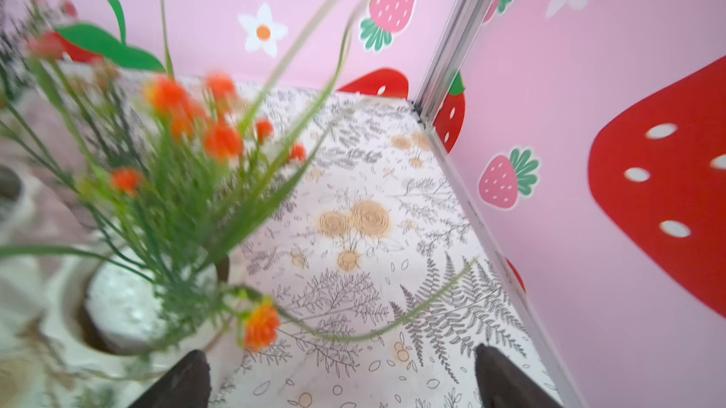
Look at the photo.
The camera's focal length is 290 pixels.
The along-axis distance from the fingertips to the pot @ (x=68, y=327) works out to 2.8 cm.
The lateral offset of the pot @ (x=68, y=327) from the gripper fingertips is 12.1 cm to the left.
